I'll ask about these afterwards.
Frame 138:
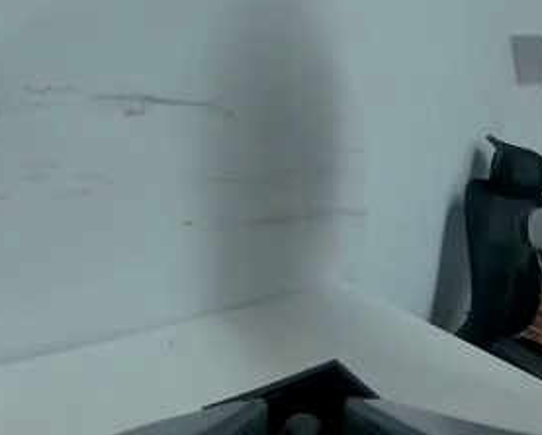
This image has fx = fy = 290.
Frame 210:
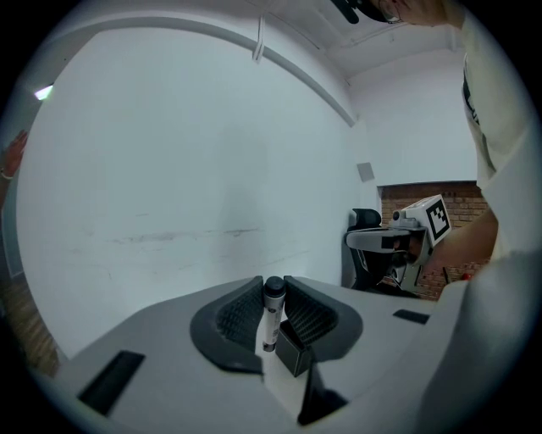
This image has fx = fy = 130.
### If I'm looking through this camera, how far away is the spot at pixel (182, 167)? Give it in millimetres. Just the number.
332

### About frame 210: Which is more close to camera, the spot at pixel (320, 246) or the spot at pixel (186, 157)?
spot at pixel (186, 157)

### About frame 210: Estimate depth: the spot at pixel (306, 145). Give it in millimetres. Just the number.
663

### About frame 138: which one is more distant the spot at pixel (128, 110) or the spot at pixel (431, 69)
spot at pixel (431, 69)

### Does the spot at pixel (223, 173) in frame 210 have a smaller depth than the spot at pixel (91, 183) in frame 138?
No

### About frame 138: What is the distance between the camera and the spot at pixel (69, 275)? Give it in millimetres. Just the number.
301

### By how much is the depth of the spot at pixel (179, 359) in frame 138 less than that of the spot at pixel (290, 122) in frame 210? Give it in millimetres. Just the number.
279

